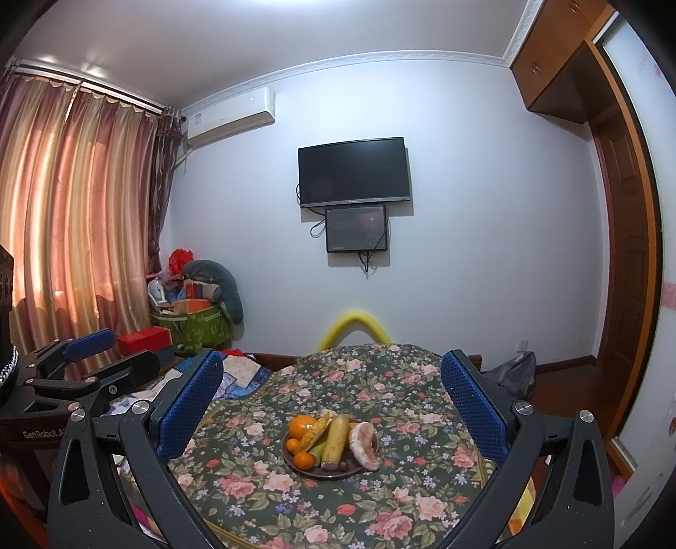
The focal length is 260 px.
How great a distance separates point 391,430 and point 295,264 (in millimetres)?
1457

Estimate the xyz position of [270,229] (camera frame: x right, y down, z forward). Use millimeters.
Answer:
(-433, -367, 1848)

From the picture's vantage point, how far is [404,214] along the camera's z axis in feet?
5.298

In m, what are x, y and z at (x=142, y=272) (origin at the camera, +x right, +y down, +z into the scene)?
(-1.480, -0.058, 1.675)

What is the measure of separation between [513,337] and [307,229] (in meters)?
1.679

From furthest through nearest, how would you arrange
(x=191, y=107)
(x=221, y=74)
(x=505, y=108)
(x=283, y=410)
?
(x=191, y=107), (x=221, y=74), (x=505, y=108), (x=283, y=410)

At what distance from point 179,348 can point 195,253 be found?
0.833 meters

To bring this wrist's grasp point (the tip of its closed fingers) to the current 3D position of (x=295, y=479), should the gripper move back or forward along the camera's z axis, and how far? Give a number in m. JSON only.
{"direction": "forward", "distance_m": 0.235}

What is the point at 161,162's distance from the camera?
180.9cm

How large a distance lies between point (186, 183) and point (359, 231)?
1649 mm

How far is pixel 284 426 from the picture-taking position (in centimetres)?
52.9

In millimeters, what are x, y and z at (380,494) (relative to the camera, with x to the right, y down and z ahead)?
(81, 349, 312)

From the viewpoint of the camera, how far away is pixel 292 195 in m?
1.782

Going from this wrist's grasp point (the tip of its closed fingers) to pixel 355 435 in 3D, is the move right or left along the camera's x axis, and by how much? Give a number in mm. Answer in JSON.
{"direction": "right", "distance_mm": 46}

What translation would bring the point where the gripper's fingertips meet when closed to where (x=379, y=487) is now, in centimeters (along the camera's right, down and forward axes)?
(8.1, 31.0, 20.0)

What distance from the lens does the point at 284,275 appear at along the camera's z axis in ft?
6.096

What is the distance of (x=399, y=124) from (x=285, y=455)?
1.887 m

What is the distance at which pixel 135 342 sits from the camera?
0.964 metres

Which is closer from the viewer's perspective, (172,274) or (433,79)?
(433,79)

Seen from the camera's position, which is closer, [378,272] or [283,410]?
[283,410]

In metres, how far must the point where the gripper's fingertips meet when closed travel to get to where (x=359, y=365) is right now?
0.771

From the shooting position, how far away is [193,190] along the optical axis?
78.46 inches

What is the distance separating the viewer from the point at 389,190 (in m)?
1.546

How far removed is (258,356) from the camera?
4.175ft

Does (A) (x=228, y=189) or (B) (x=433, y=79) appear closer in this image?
(B) (x=433, y=79)

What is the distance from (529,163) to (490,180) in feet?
1.302

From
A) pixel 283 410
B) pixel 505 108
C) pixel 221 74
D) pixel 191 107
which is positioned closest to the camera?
pixel 283 410
